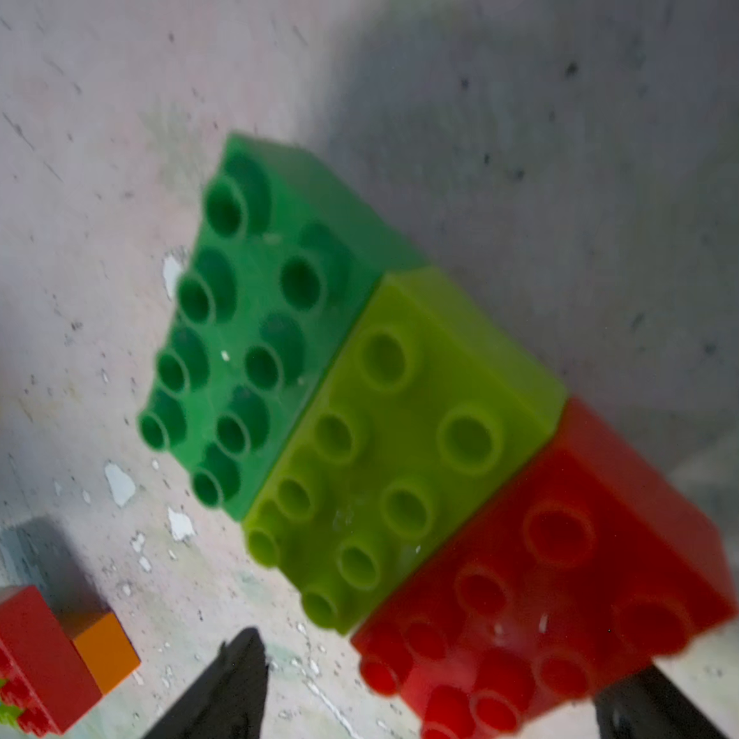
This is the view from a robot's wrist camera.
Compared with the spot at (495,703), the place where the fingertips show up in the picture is higher.
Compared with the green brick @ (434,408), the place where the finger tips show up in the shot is lower.
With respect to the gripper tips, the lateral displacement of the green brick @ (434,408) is 0.2 centimeters to the right.
